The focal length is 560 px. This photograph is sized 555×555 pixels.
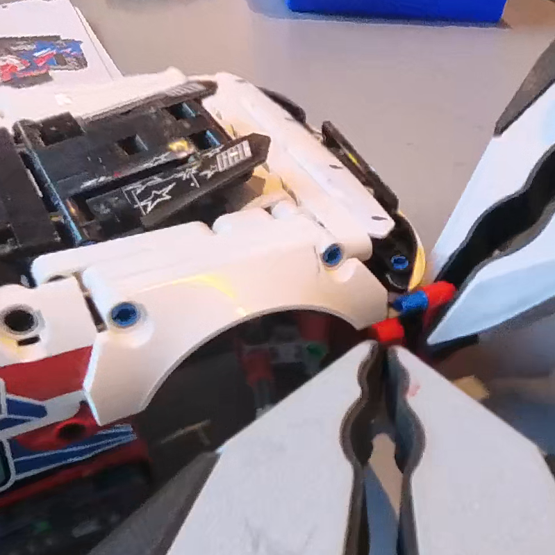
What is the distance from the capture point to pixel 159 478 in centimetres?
13.8

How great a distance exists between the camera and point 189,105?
0.17m

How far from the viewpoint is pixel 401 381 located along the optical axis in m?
0.11

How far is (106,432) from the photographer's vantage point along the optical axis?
12.5 cm

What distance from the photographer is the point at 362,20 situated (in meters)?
0.51
